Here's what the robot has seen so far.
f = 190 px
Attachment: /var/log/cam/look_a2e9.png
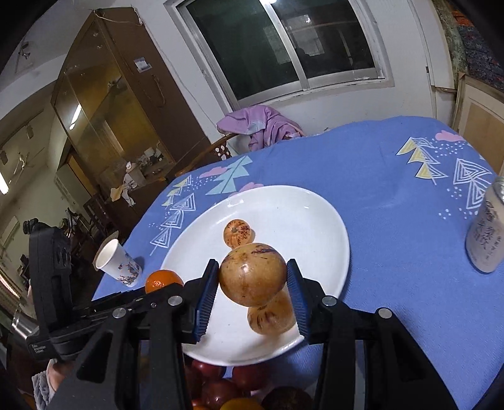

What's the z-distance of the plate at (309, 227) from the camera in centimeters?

24.0 centimetres

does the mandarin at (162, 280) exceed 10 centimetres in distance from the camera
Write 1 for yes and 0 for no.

1

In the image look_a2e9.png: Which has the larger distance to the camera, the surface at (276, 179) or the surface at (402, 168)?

the surface at (276, 179)

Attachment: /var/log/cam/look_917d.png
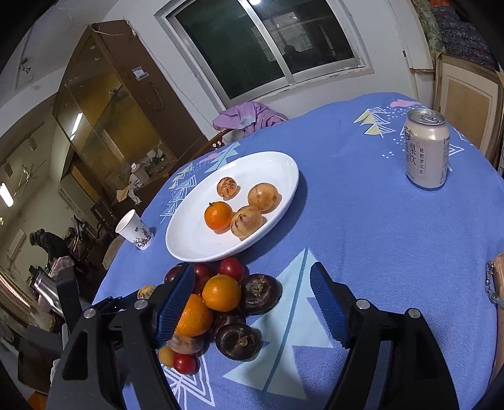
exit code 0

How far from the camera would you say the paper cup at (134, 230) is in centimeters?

38.7 centimetres

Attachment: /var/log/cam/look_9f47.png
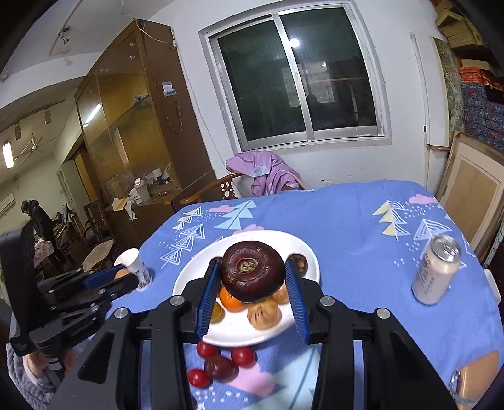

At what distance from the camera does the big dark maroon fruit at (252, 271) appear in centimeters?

11.4 centimetres

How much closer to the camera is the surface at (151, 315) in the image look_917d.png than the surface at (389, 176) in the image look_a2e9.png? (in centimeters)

17.9 centimetres

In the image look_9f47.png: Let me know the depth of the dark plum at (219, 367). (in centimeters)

17.9 centimetres

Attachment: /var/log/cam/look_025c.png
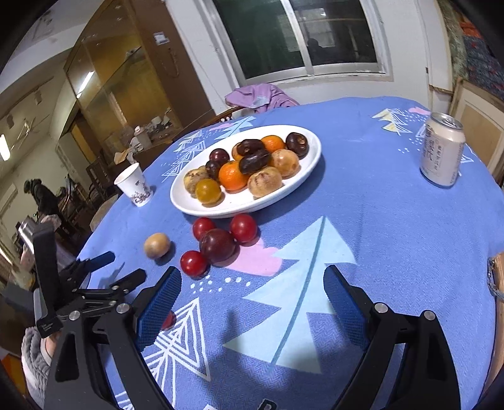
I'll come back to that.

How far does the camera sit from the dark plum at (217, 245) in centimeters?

19.5 centimetres

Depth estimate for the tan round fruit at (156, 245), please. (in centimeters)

23.2 centimetres

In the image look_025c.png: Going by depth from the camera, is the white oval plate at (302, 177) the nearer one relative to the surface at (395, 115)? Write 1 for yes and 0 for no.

1

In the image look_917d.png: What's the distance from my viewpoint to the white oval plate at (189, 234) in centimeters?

34.4 centimetres

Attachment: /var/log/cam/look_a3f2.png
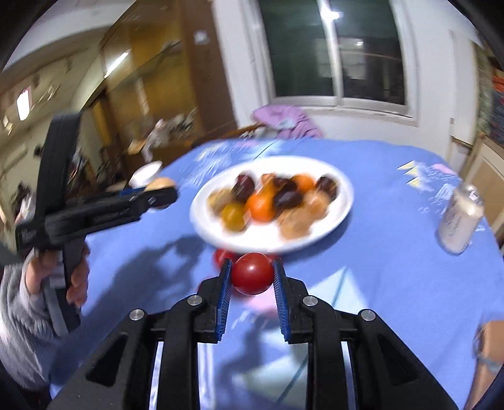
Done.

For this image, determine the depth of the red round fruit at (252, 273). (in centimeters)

12.0 centimetres

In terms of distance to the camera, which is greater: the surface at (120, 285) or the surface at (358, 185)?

the surface at (358, 185)

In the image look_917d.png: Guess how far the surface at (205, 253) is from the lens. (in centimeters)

28.1 centimetres

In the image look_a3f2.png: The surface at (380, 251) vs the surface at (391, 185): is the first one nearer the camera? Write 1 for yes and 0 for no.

1

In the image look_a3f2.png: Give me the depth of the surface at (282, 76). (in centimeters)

122.3 centimetres

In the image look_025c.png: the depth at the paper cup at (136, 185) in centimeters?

36.4 centimetres

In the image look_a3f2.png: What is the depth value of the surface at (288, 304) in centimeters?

7.9 centimetres

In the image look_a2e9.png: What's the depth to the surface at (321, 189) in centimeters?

29.6 centimetres

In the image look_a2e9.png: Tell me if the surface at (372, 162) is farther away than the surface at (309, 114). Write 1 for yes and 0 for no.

0

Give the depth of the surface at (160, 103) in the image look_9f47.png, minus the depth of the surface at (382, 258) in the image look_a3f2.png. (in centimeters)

78.8 centimetres

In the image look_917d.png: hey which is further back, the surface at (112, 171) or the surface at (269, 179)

the surface at (112, 171)

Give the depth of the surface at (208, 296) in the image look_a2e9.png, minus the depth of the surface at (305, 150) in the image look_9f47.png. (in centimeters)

-117.4 centimetres

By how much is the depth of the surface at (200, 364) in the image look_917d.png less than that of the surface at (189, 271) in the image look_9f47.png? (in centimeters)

19.9 centimetres

